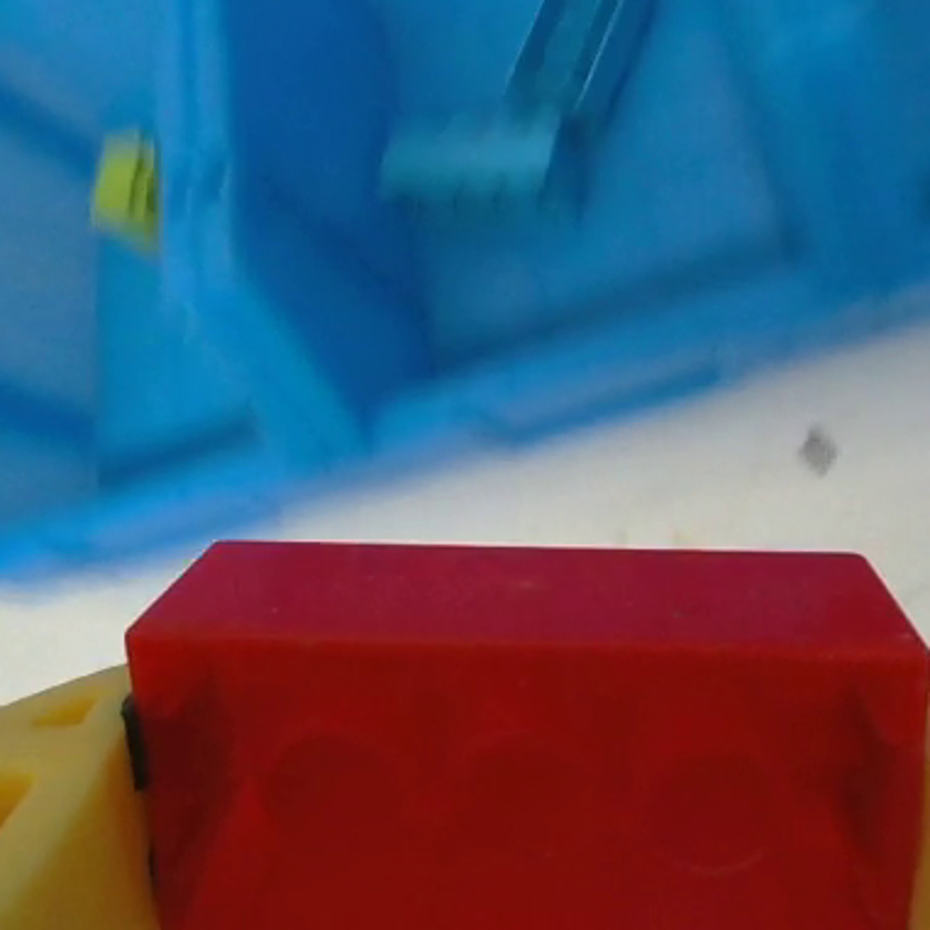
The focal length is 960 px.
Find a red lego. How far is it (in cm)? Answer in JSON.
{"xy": [430, 755], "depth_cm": 7.3}
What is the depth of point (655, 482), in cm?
29.2
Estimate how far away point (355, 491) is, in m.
0.33
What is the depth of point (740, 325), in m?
0.24
